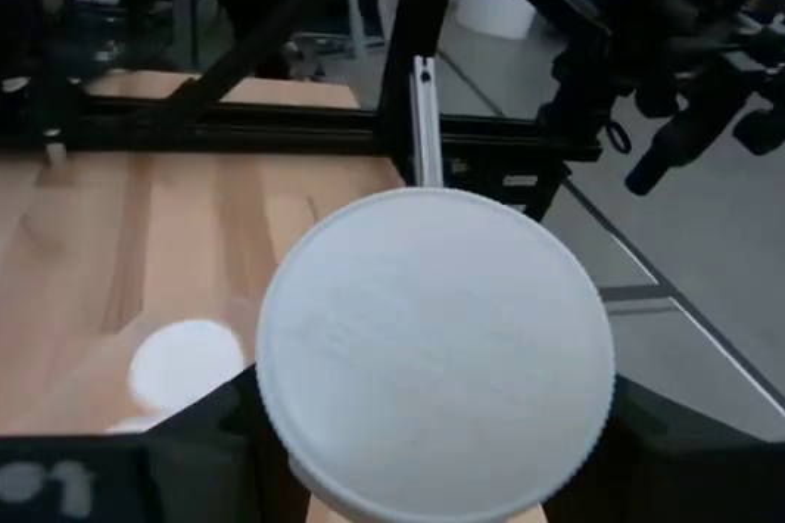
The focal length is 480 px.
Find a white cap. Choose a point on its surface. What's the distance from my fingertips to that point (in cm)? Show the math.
Where the fingertips would meet: pixel (420, 346), depth ≈ 11.0 cm
White cap: pixel (436, 352), depth ≈ 6.2 cm
Forward = object depth - fingertip depth = 6.2 - 11.0 = -4.8 cm
Right of the fingertips ≈ -0.2 cm
Down from the fingertips ≈ -0.7 cm
Straight-line distance = √(forward² + right² + down²) = √((-4.8)² + (-0.2)² + (-0.7)²) = 4.9 cm
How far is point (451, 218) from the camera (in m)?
0.071
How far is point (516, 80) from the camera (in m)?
3.038
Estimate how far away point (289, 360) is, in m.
0.064
